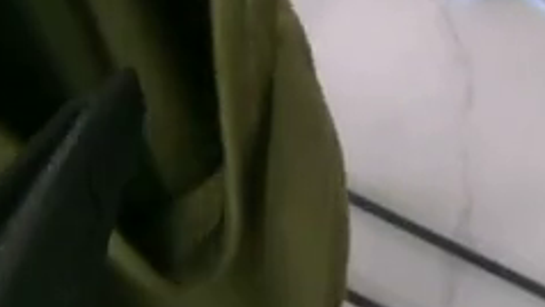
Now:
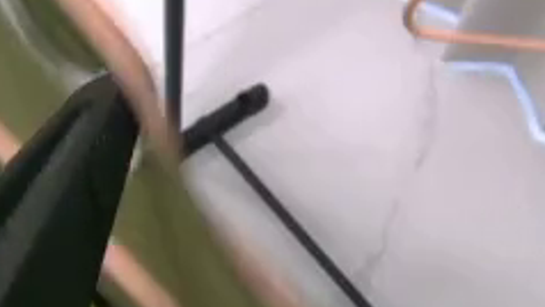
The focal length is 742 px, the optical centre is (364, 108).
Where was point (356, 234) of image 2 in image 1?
[438, 196]
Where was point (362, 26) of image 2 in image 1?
out of view
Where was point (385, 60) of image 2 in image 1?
[394, 18]
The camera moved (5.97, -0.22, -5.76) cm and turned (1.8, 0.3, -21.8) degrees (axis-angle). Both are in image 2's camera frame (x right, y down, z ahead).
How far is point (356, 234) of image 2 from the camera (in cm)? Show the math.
Match in image 1: (438, 196)
Lens distortion: small
Corrected for the turn = (438, 196) rotated by (-1.8, -0.3, 21.8) degrees = (392, 240)
Disparity in x = 392 - 356 = 36 px
Pixels from centre = 392 - 364 = 28 px
Depth = (focal length * move right - pixels from centre * move ahead) / disparity = (742 * 5.97 - 28 * (-5.76)) / 36 = (4429.74 - (-161.28)) / 36 = 4591.02 / 36 = 127.5 cm
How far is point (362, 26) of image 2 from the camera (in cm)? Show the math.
Match in image 1: out of view, so can't triangulate
Depth ~ 151.1 cm
